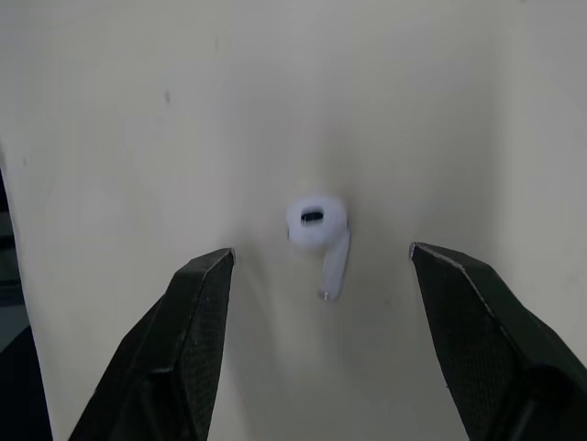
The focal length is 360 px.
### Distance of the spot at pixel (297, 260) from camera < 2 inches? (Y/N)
N.

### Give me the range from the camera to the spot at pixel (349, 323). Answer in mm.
106 millimetres.

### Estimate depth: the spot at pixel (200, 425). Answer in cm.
6.9 centimetres.

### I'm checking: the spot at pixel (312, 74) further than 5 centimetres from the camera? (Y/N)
Y.

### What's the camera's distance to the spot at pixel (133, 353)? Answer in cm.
6.1 centimetres.

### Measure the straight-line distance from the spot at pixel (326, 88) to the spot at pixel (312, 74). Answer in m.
0.005 metres.

